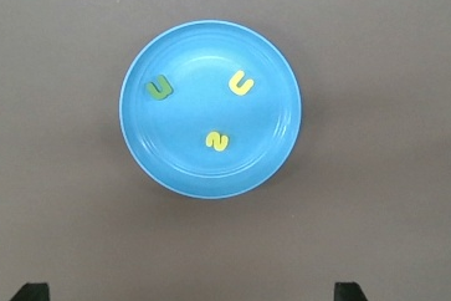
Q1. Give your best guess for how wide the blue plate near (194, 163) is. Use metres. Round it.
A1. Close to 0.20 m.

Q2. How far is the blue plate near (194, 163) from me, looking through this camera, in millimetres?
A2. Approximately 551 mm.

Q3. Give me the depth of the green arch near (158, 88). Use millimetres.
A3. That's 533 mm.

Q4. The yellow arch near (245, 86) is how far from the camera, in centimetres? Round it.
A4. Somewhere near 53 cm.

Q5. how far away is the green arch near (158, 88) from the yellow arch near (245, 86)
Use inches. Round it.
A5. ~4 in

